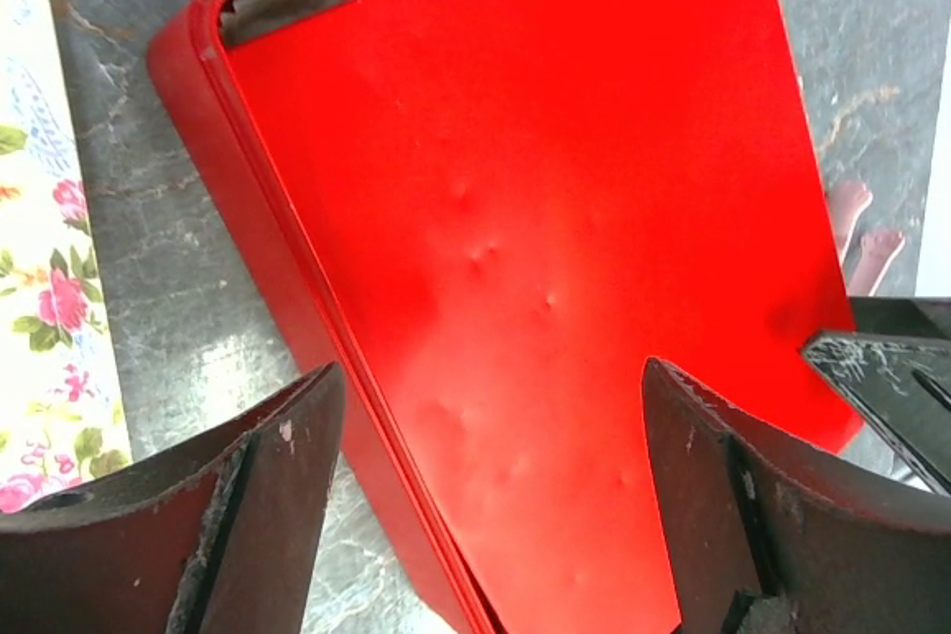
### If each half of the frame held a separate inventory, which half's inventory, left or right, would be missing the flowered tray at column 46, row 432?
Right

### To tow the flowered tray at column 46, row 432 toward the nearer side edge of the picture, do you pull it right?
No

